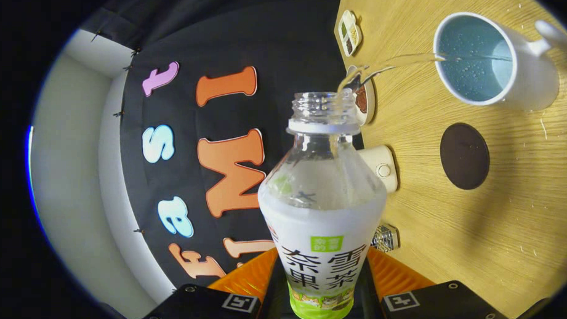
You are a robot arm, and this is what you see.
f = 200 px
distance from camera to the spot at (x=403, y=273), in cm? Roughly is fine. Answer in JSON.
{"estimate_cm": 8}
distance from camera to the spot at (x=250, y=36), in cm? Roughly is fine. Answer in JSON.
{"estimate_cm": 77}
Tell me how far into the scene the spot at (x=165, y=157) sits, measured from the camera. Answer in cm. Roughly is fine. Answer in JSON.
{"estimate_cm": 81}
